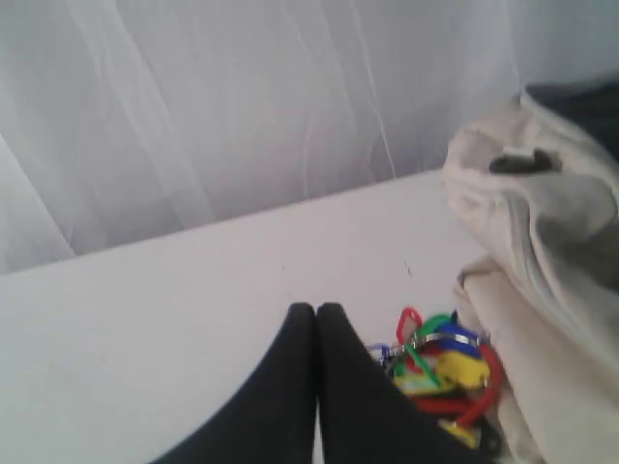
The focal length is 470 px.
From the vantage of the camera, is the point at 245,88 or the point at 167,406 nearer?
the point at 167,406

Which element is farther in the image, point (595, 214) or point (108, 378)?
point (108, 378)

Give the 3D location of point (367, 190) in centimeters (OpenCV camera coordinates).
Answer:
(9.1, -3.0, 72.8)

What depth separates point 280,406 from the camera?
2.88 inches

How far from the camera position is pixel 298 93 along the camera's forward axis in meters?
0.712

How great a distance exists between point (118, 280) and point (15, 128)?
0.300 meters

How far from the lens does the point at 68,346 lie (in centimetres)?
52.3

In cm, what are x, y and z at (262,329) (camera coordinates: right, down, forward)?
(-4.4, 11.7, 46.9)

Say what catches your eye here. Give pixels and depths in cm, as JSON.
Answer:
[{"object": "key tags", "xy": [445, 367], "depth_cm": 34.4}]

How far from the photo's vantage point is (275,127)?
2.403 feet

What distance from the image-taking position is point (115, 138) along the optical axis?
73.5cm

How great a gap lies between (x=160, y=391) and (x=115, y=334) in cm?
13.1

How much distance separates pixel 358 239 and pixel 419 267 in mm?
106

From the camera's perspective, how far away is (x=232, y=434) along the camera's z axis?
65 millimetres

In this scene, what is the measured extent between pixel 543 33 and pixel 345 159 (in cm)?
33.1

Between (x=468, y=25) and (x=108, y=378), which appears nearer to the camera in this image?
(x=108, y=378)

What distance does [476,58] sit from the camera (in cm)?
70.0

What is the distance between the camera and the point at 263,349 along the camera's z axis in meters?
0.439
